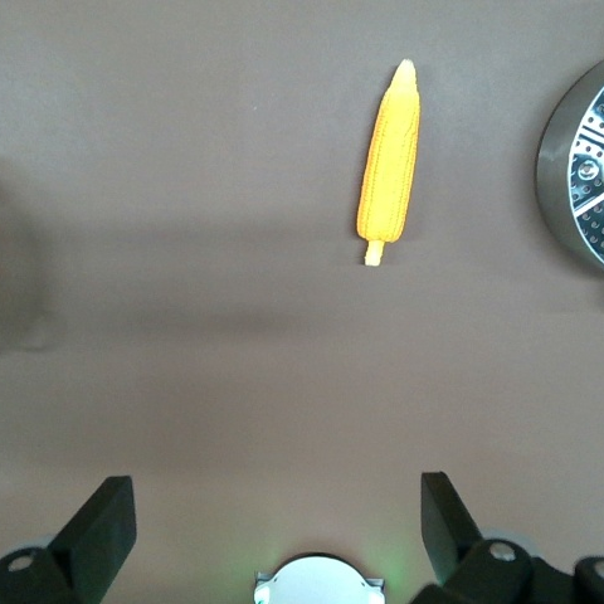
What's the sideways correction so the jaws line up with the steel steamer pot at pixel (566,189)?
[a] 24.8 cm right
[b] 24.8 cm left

[a]

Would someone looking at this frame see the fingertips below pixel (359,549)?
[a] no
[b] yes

[a]

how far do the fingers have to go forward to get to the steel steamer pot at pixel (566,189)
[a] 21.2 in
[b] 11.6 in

[b]

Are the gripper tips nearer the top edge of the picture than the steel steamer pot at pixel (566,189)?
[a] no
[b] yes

[a]

